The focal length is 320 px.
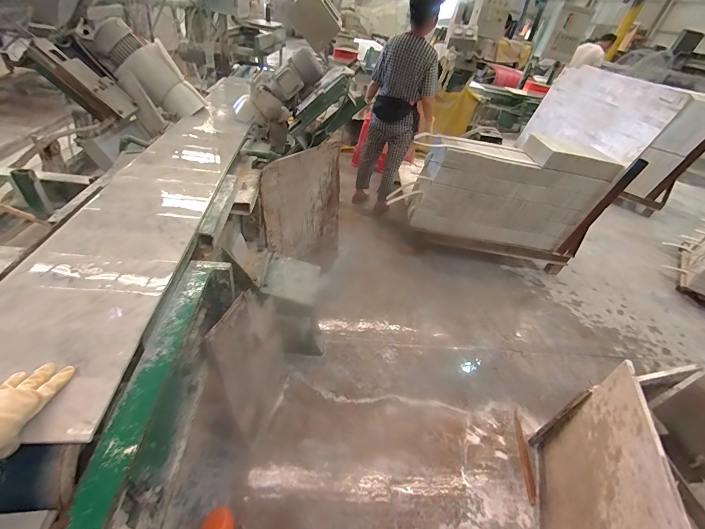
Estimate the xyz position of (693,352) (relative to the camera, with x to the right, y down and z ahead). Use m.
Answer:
(1.900, 0.488, 1.769)

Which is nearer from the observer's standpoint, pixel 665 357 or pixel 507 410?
pixel 507 410

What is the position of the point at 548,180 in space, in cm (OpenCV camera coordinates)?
(107.4, -45.8, 173.8)

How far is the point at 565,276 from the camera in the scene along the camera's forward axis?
2.140 meters

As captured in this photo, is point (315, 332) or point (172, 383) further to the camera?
point (315, 332)

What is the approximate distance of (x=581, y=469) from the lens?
3.153ft

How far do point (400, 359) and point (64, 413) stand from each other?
1.256 metres

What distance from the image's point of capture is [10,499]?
0.460 meters

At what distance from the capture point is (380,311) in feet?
5.566

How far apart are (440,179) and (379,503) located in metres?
1.529

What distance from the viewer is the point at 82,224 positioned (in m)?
0.801

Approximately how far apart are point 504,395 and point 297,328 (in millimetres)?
993

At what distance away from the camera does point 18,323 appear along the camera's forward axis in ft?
1.875

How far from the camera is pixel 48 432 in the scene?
460 millimetres

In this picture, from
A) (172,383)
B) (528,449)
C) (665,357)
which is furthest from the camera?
(665,357)

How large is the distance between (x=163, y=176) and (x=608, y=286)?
261.4cm

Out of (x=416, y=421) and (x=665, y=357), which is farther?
(x=665, y=357)

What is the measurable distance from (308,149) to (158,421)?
116.2cm

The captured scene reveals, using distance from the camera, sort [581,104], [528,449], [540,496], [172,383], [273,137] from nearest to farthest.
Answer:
[172,383] < [540,496] < [528,449] < [273,137] < [581,104]

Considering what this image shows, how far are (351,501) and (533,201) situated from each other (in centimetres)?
173.1

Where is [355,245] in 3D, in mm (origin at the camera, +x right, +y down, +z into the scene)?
(22, -128, 2141)

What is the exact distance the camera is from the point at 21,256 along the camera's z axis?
2.301 feet

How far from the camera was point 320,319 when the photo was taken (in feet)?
5.237
